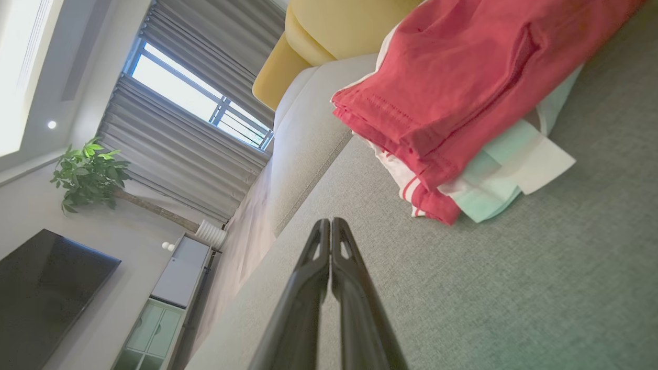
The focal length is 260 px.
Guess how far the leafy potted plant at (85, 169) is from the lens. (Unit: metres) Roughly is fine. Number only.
2.6

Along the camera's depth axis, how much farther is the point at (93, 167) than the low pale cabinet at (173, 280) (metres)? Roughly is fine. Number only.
0.4

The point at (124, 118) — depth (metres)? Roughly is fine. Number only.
3.3

